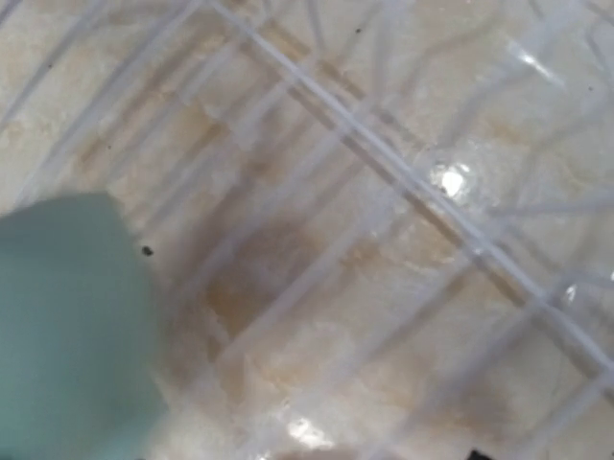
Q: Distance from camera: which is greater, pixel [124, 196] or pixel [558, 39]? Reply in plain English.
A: Farther: pixel [124, 196]
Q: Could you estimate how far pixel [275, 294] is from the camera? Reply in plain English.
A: That's 195 mm.
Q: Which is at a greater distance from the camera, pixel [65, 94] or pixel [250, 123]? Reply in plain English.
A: Farther: pixel [65, 94]
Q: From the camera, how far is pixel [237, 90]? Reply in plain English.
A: 214 mm from the camera.
